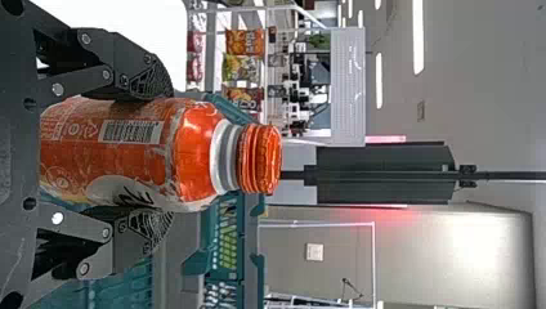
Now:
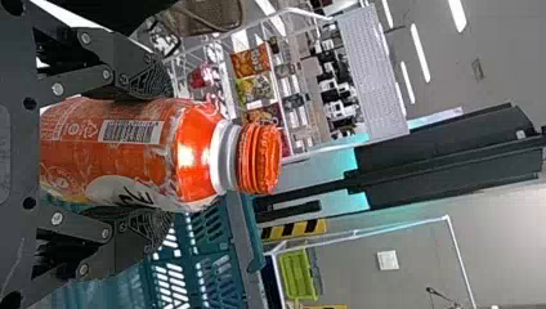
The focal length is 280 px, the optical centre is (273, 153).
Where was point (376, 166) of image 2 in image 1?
[332, 167]
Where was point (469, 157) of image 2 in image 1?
[406, 176]
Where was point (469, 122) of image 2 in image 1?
[411, 149]
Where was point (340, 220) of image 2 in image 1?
[284, 209]
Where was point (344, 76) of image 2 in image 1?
[307, 81]
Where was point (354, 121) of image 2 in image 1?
[305, 126]
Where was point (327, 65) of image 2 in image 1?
[295, 66]
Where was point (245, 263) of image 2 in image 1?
[251, 208]
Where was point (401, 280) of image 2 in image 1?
[322, 270]
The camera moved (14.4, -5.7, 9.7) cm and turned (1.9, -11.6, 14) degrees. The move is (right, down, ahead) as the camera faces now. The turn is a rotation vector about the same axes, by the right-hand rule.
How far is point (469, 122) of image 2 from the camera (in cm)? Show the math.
Match in image 1: (411, 149)
Lens distortion: small
With the camera's turn undone = (411, 149) rotated by (-1.9, 11.6, -14) degrees = (485, 113)
Parallax in x = 485 - 469 = 16 px
Pixels from centre = 485 - 273 = 212 px
Depth = (focal length * move right - pixels from centre * move ahead) / parallax = (280 * 14.4 - 212 * 9.7) / 16 = (4032 - 2056.4) / 16 = 1975.6 / 16 = 123.5 cm
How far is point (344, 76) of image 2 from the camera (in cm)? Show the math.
Match in image 1: (307, 81)
Lens distortion: small
With the camera's turn undone = (307, 81) rotated by (-1.9, 11.6, -14) degrees = (347, 75)
Parallax in x = 347 - 344 = 3 px, too small to triangulate
Depth by eye ~ 780.4 cm
